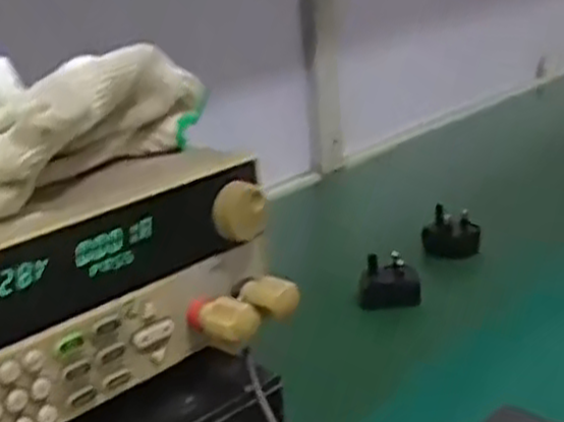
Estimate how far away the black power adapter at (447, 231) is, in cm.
83.8
